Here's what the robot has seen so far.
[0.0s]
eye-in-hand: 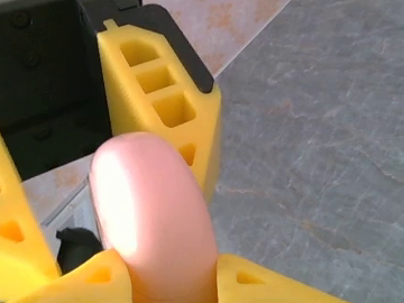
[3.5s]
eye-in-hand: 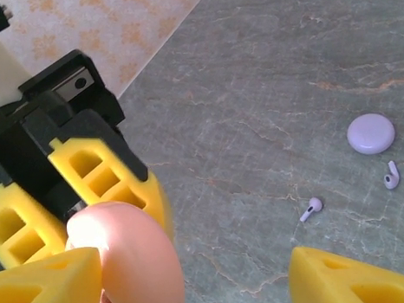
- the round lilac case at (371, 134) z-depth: 386 millimetres
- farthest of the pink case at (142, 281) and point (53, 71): point (53, 71)
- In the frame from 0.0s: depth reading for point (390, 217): 436 millimetres
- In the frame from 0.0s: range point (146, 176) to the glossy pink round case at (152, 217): 8 millimetres
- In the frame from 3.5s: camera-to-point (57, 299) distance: 66 millimetres
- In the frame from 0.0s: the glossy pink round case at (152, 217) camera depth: 85 millimetres
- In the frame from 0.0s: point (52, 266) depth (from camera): 96 millimetres
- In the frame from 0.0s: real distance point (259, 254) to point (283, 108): 201 millimetres
